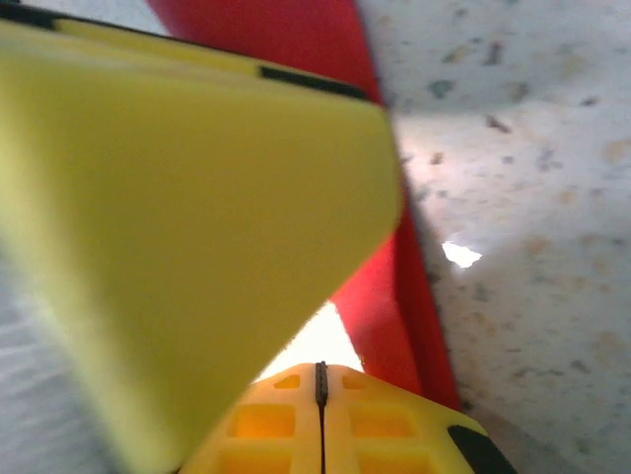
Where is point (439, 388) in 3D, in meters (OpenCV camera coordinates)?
(0.025, 0.031, 0.080)

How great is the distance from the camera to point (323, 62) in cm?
8.2

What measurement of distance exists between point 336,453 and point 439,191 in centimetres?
4.7

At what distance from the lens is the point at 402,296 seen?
0.08 meters

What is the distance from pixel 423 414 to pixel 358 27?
7.2 cm

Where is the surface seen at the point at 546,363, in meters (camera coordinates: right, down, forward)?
(0.038, 0.020, 0.063)

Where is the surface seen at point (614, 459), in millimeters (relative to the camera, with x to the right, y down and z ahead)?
(45, 33, 58)

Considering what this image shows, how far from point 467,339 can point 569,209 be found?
3.1 centimetres

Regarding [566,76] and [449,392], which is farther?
[449,392]

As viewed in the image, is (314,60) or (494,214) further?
(314,60)

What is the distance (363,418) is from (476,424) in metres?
0.02

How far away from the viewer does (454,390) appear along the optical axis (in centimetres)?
7.9

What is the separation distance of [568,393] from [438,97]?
0.05m

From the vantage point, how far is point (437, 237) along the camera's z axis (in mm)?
73

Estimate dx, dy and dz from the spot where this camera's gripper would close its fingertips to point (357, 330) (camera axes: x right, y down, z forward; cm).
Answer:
(0.8, -1.3, 0.0)

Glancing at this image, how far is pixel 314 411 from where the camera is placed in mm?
67

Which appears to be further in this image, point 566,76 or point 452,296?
point 452,296

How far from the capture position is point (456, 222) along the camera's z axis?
69mm

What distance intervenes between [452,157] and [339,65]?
0.03 meters

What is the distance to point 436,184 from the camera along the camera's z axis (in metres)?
0.07

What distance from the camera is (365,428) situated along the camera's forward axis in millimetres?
71

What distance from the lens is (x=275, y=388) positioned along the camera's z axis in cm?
7.6

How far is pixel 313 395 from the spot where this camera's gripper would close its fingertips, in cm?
2.1
